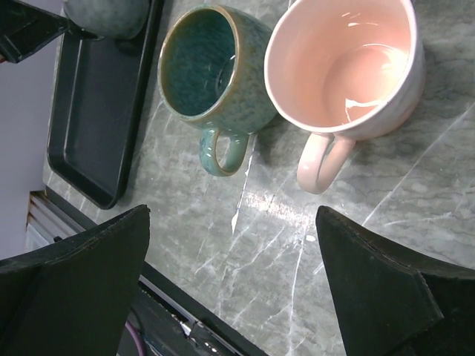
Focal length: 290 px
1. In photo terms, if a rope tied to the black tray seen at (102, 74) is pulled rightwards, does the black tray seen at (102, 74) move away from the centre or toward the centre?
Toward the centre.
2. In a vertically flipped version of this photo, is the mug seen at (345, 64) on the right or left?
Right.
